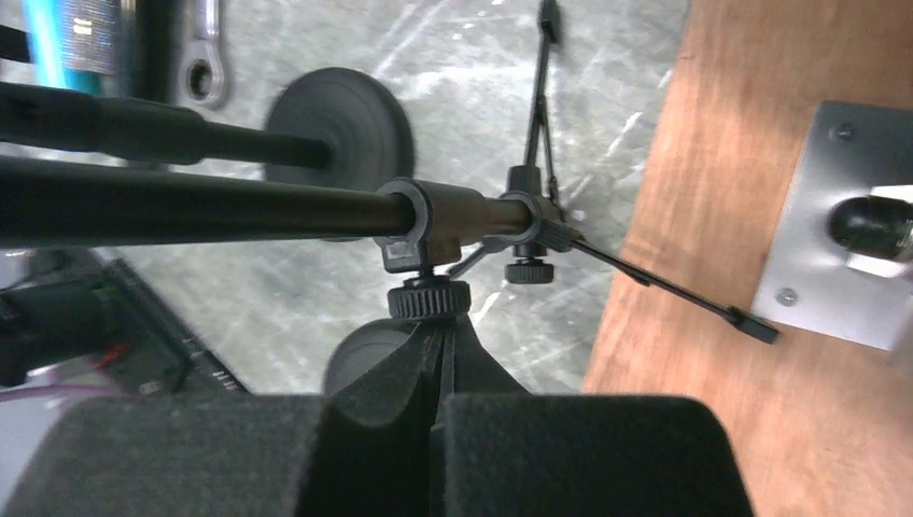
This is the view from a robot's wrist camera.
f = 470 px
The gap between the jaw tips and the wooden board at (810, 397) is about 7.4 inches.
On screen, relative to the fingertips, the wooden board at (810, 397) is lower.
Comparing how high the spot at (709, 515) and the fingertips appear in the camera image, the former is lower.
